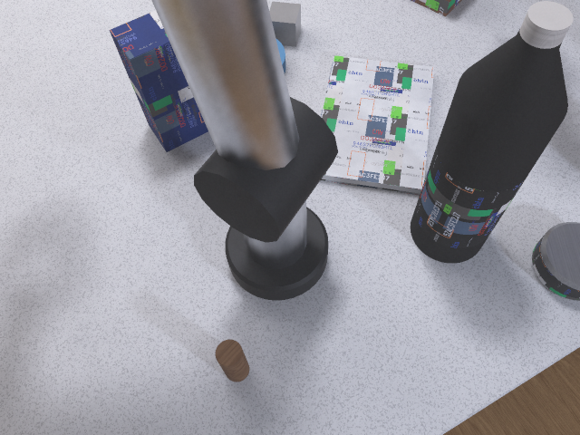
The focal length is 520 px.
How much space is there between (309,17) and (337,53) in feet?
0.298

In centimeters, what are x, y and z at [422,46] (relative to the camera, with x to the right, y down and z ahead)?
(20.1, -25.9, 78.2)

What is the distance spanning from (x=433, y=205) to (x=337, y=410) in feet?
0.763

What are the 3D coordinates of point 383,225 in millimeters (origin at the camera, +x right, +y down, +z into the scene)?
(115, 9, 632)

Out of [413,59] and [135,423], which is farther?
[413,59]

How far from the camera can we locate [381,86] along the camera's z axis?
0.726 metres

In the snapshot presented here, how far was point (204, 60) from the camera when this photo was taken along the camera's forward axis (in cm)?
32.6

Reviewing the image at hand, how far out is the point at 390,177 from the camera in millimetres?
650

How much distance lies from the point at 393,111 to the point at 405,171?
3.96 inches

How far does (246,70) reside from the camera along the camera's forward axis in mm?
337

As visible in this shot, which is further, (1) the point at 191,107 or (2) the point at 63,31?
(2) the point at 63,31

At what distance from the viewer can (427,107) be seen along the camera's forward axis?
0.705 metres

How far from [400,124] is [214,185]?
1.146ft

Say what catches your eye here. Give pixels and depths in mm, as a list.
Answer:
- box [159, 81]: 599 mm
- book [379, 123]: 693 mm
- cylinder [232, 360]: 489 mm
- cube [286, 22]: 756 mm

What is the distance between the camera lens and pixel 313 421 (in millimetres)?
522

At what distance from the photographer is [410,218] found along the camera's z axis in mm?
635

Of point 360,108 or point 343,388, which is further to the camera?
point 360,108

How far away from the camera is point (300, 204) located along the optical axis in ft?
1.453
